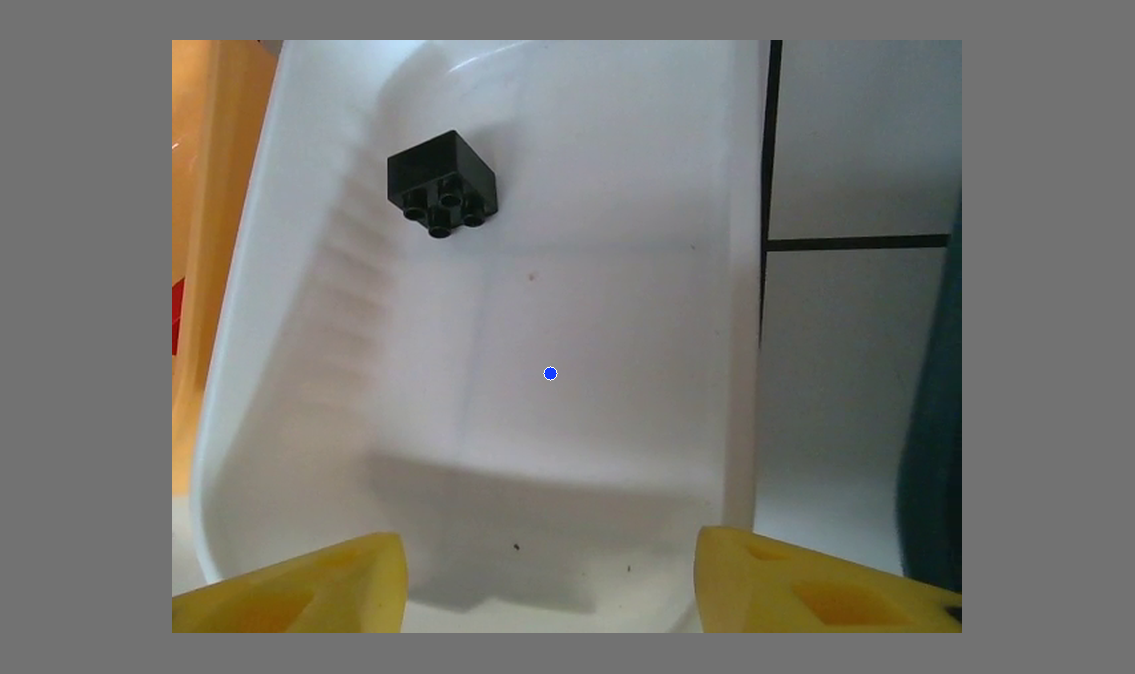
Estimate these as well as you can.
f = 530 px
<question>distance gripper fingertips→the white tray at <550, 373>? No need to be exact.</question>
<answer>~10 centimeters.</answer>
